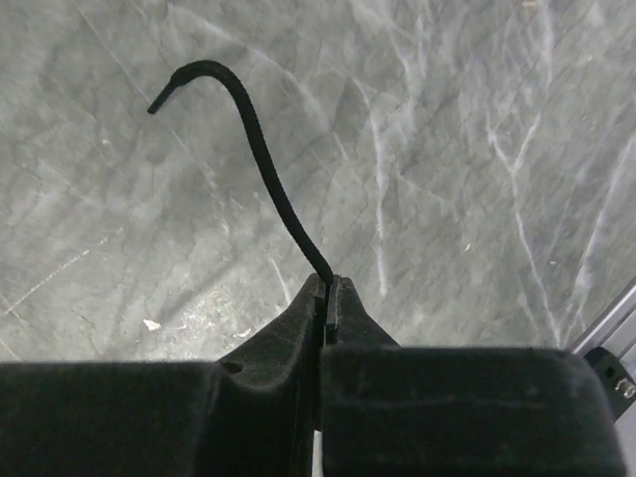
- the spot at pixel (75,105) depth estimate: 14.3 centimetres.
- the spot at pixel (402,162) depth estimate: 18.6 centimetres.
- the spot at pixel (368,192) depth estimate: 18.6 centimetres.
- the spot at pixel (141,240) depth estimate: 16.5 centimetres.
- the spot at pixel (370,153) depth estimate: 18.0 centimetres.
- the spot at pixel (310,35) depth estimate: 15.7 centimetres.
